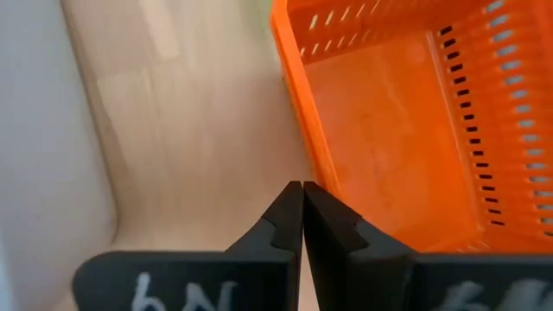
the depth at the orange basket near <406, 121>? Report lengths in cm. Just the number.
19

